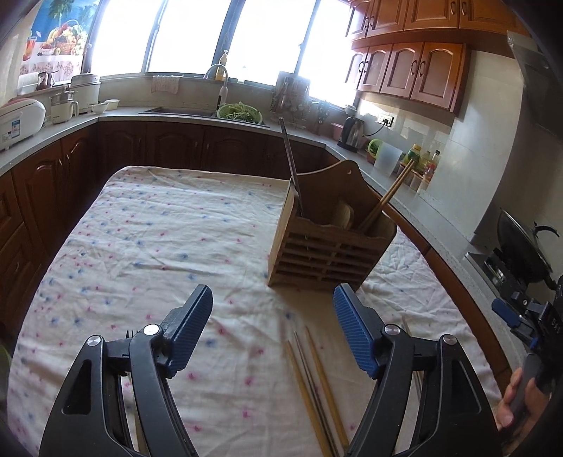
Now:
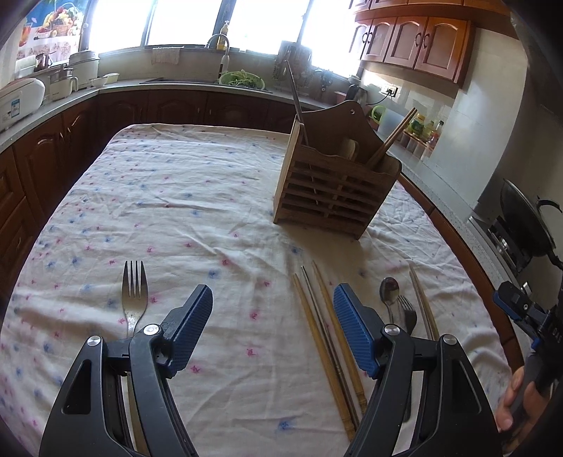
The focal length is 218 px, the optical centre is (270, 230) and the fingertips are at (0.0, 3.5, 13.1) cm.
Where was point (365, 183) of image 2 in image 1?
[359, 248]
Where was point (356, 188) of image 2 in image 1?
[350, 254]
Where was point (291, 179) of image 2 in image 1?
[285, 249]
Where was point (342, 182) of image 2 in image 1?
[336, 250]
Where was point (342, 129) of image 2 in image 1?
[338, 189]
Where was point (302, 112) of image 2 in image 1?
[297, 174]
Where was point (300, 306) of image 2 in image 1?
[292, 372]
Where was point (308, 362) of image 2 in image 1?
[298, 421]
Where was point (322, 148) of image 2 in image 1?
[317, 213]
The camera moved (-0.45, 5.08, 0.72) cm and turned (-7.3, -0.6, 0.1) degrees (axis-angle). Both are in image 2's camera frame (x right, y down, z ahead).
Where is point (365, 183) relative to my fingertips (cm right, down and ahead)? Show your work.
Match in image 1: (359, 248)
Lens distortion: too large to triangulate
Depth by eye ≈ 25.9 cm
Right of the camera ≈ 12.3 cm
Down from the camera ≈ -6.2 cm
From the fingertips = (right, down, depth) - fingertips = (12.3, -6.2, 25.9) - (0.0, 3.5, 13.1) = (12.3, -9.7, 12.8) cm
Would closing now pinch that exact spot? no
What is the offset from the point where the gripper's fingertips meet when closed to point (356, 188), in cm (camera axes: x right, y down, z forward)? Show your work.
Match in image 1: (350, 254)
Lens distortion: too large to triangulate
Depth by eye ≈ 26.3 cm
Right of the camera ≈ 11.2 cm
Down from the camera ≈ -5.4 cm
From the fingertips = (right, down, depth) - fingertips = (11.2, -5.4, 26.3) - (0.0, 3.5, 13.1) = (11.2, -8.9, 13.2) cm
Would closing now pinch that exact spot? no
